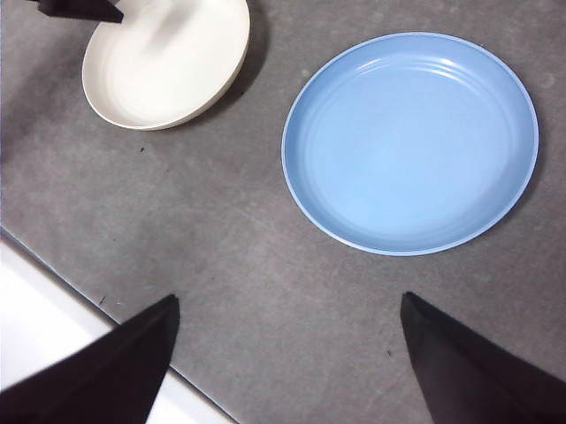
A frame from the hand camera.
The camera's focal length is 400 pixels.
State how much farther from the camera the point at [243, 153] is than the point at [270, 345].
~2.5 inches
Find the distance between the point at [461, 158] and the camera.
~12.9 inches
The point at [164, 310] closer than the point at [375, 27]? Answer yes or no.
Yes
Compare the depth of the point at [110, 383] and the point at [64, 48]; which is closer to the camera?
The point at [110, 383]
